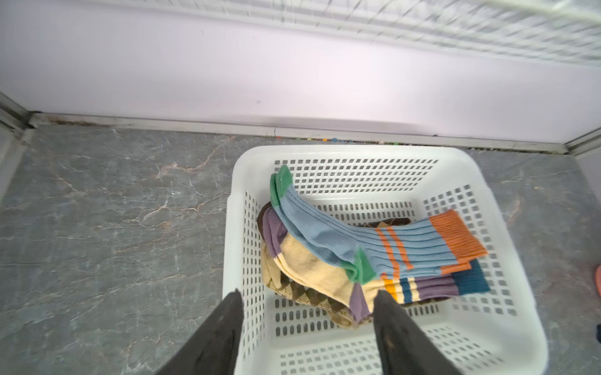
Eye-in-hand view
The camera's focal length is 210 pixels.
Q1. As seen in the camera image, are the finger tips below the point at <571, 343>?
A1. no

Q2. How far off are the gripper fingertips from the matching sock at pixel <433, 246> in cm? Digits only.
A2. 28.8

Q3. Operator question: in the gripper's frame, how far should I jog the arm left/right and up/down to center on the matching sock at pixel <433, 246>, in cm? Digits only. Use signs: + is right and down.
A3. 19.0, 12.7

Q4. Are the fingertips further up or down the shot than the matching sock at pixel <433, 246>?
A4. down

